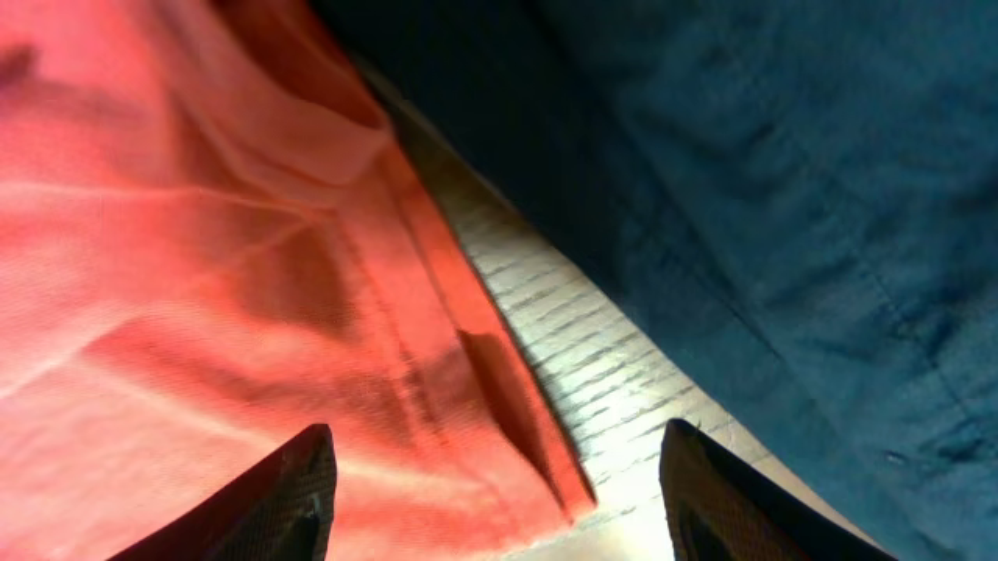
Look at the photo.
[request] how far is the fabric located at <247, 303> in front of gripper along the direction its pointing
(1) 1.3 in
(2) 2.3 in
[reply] 1
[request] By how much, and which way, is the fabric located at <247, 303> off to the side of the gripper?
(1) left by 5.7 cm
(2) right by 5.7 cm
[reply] 1
